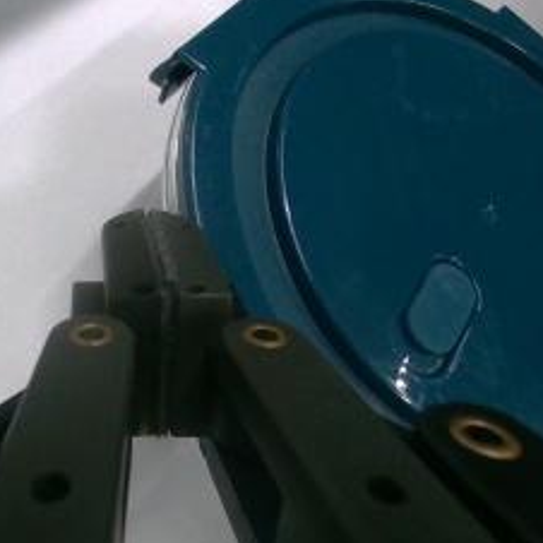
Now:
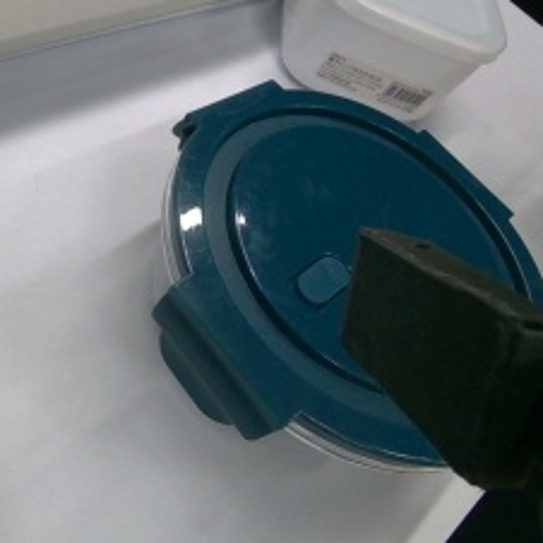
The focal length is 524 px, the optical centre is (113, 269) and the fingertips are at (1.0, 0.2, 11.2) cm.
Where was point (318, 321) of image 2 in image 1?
[451, 389]
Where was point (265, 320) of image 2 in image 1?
[368, 396]
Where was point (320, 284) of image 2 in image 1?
[440, 319]
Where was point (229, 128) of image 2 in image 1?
[250, 59]
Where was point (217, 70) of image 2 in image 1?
out of view
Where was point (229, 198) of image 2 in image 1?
[271, 175]
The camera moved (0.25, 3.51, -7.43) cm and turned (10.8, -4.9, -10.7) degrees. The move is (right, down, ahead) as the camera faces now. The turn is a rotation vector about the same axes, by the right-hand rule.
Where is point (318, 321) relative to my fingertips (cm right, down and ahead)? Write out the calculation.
In image 1: (451, 389)
Lens distortion: small
Without the rotation = (451, 389) rotated by (-10.8, 4.9, 10.7) degrees = (506, 587)
Disparity in y = 587 - 321 = 266 px
Pixels from centre = 587 - 269 = 318 px
Depth = (focal length × move down - pixels from centre × move ahead) / disparity = (524 × 3.51 - 318 × (-7.43)) / 266 = (1839.24 - (-2362.74)) / 266 = 4201.98 / 266 = 15.8 cm
Right of the camera = (x - centre x) × depth / focal length = (318 - 113) × 15.8 / 524 = 6.2 cm
Down from the camera = (y - centre y) × depth / focal length = (321 - 269) × 15.8 / 524 = 1.6 cm
From the fingertips = (right, down, depth) - fingertips = (6.2, 1.6, 15.8) - (1.0, 0.2, 11.2) = (5.2, 1.4, 4.6) cm
Is that point where the fingertips would close? no
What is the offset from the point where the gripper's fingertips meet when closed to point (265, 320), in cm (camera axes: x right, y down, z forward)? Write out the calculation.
In image 1: (368, 396)
Lens distortion: small
Without the rotation = (368, 396) rotated by (-10.8, 4.9, 10.7) degrees = (407, 573)
Disparity in y = 573 - 320 = 253 px
Pixels from centre = 573 - 269 = 304 px
Depth = (focal length × move down - pixels from centre × move ahead) / disparity = (524 × 3.51 - 304 × (-7.43)) / 253 = (1839.24 - (-2258.72)) / 253 = 4097.96 / 253 = 16.2 cm
Right of the camera = (x - centre x) × depth / focal length = (265 - 113) × 16.2 / 524 = 4.7 cm
Down from the camera = (y - centre y) × depth / focal length = (320 - 269) × 16.2 / 524 = 1.6 cm
From the fingertips = (right, down, depth) - fingertips = (4.7, 1.6, 16.2) - (1.0, 0.2, 11.2) = (3.7, 1.4, 5.0) cm
Is that point where the fingertips would close? no
